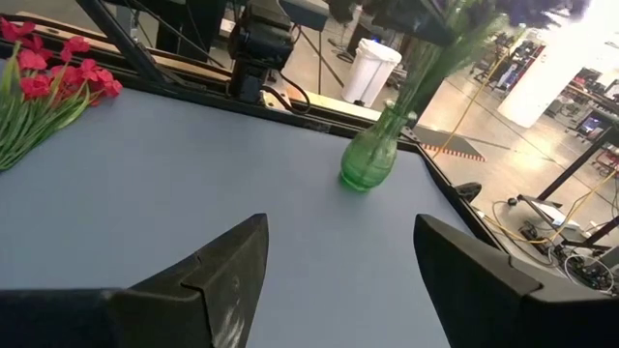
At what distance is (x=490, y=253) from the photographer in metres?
0.07

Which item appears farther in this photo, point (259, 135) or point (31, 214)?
point (259, 135)

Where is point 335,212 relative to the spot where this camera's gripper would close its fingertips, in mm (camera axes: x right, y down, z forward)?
(16, 31, 303)

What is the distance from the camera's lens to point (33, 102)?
0.32m

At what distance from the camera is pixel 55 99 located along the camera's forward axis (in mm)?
340

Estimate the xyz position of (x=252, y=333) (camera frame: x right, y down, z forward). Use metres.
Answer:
(-0.050, 0.128, 0.251)

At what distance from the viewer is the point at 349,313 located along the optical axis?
0.30 m

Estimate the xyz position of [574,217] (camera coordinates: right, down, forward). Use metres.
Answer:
(2.167, 0.360, 2.563)

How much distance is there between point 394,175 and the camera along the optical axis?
550mm

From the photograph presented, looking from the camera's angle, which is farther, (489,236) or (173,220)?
(489,236)

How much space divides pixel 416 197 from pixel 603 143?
2.68 meters

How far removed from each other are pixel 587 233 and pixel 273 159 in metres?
2.99

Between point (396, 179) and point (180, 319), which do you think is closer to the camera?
point (180, 319)

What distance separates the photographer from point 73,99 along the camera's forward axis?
0.35 meters

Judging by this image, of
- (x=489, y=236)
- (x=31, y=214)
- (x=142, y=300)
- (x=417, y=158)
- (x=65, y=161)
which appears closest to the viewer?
(x=142, y=300)

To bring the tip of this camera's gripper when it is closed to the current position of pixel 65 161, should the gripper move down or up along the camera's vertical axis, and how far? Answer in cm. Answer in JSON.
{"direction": "up", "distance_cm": 3.1}

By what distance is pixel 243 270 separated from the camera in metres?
0.08

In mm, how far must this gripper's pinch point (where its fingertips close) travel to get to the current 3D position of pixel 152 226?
245

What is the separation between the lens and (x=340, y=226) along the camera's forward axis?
0.39 m

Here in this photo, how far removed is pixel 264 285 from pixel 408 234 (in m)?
0.23

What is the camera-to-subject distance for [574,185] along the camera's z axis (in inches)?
124.02

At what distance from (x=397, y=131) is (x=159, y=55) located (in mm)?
436

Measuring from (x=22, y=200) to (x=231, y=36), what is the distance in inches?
13.78

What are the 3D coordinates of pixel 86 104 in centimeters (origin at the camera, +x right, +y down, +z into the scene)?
(-27.0, -8.3, 36.3)

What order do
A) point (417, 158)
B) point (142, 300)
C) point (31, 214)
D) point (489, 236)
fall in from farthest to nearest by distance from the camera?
point (417, 158), point (489, 236), point (31, 214), point (142, 300)

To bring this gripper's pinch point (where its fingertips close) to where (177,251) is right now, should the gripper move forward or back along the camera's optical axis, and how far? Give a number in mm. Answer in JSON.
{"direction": "forward", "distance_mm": 171}

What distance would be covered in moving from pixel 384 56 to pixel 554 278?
305.1 cm
